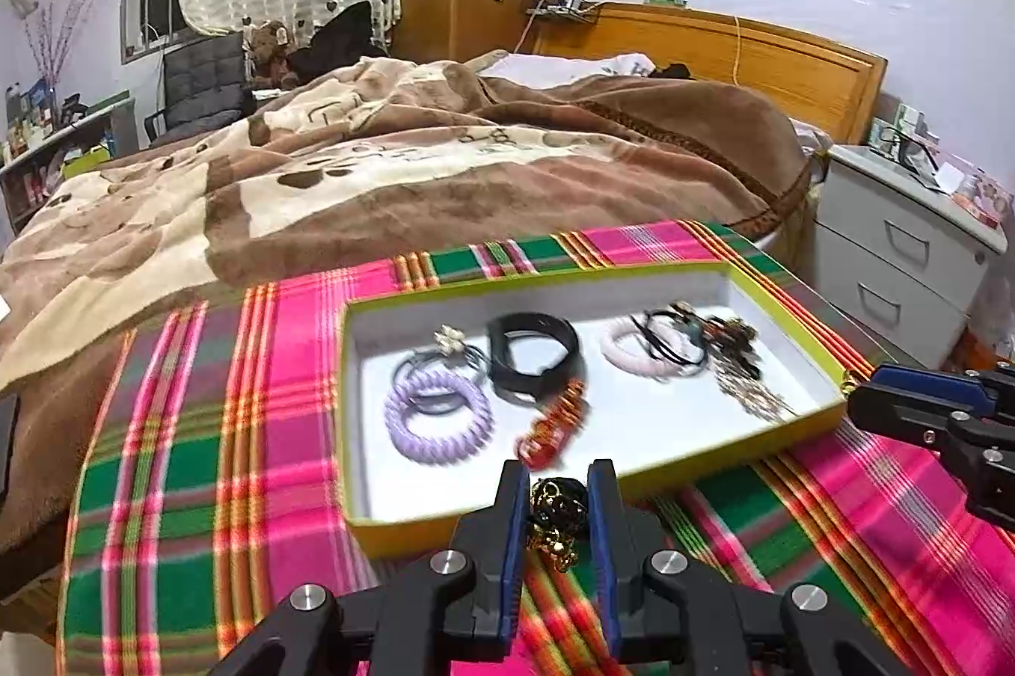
Q: With the gripper fingers opening to 9.3 cm, is the black wristband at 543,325 narrow enough to fit between them? Write 1 for yes and 0 for no.
A: 1
Q: To get the black wristband onto the shallow rectangular box at 668,433, is the required image direction down or up?
A: down
Q: Does the shallow rectangular box at 668,433 need moving right or left to be centred horizontally in the frame?
A: left
